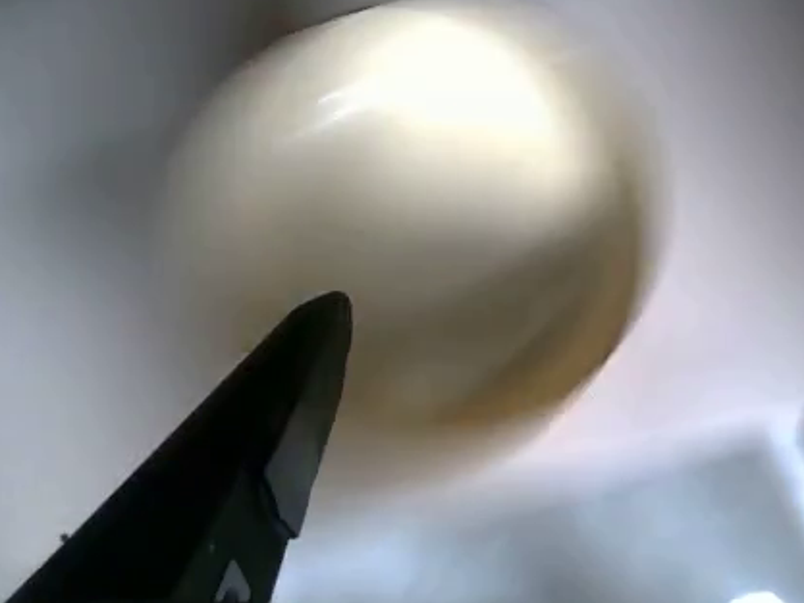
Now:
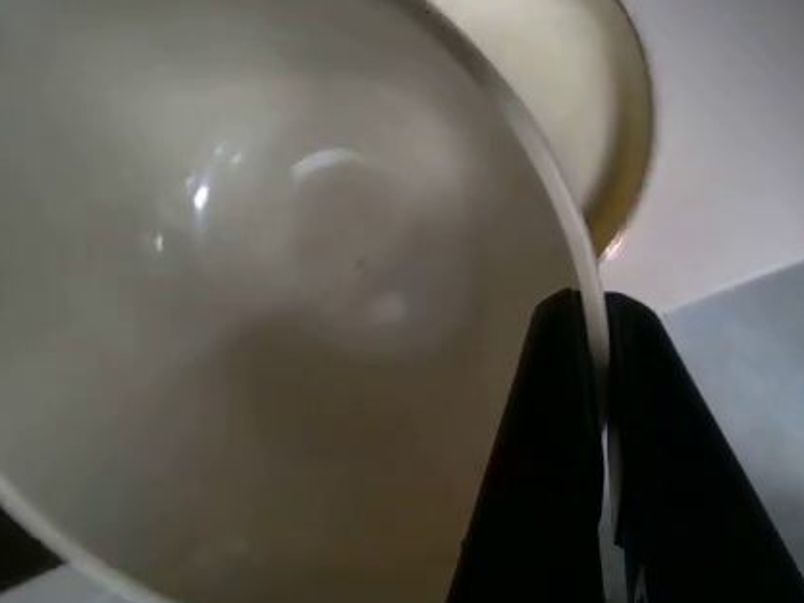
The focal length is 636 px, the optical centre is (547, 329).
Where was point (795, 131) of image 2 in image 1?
[780, 275]
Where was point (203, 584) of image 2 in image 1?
out of view
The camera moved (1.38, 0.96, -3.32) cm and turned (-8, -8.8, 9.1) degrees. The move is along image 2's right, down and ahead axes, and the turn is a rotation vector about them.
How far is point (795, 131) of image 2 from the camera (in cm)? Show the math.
Same point in image 1: (780, 275)
Lens distortion: small
With the camera's turn undone = (780, 275) rotated by (8, 8.8, -9.1) degrees = (886, 128)
Parallax in x = 886 - 795 = 91 px
Pixels from centre = 886 - 547 = 339 px
Depth = (focal length · move right - pixels from centre · move ahead) / parallax = (636 · 1.38 - 339 · (-3.32)) / 91 = (877.68 - (-1125.48)) / 91 = 2003.16 / 91 = 22.0 cm
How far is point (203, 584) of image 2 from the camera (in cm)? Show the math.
Same point in image 1: out of view, so can't triangulate
Depth by eye ≈ 16.8 cm
